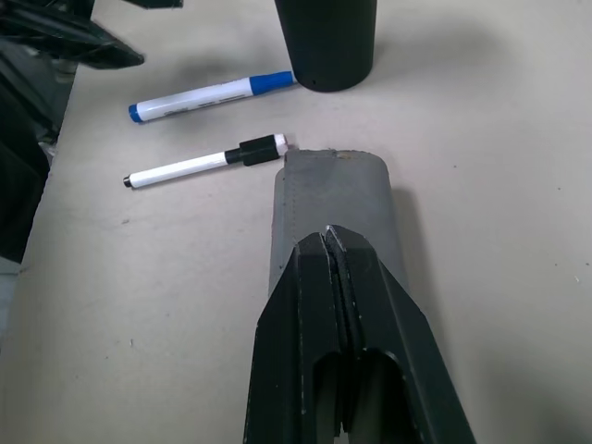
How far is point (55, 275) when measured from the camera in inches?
8.31

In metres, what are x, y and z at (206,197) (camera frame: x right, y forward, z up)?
(-0.052, 0.226, 0.015)

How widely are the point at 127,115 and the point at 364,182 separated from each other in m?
0.215

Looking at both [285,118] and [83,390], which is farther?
[285,118]

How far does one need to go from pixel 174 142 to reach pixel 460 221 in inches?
7.63

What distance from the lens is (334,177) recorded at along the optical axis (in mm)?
176

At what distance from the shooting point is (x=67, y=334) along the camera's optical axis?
7.41 inches

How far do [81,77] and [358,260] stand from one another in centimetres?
37.3

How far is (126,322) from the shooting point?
0.188 m

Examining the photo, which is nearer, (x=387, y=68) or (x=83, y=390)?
(x=83, y=390)

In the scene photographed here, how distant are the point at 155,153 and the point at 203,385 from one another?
16.5 centimetres

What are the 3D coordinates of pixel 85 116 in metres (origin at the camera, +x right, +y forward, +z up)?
(-0.171, 0.302, 0.088)

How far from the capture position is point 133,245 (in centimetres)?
21.5

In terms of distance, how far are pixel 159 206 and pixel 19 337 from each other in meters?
0.100

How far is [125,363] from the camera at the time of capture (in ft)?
0.575

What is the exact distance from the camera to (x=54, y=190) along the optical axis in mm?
255

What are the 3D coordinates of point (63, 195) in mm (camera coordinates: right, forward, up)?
(-157, 250, 18)

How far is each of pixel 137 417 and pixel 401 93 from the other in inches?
9.48

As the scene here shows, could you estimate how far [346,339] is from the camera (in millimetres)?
62

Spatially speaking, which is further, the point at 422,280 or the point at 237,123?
the point at 237,123

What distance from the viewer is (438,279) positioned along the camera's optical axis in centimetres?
17.1
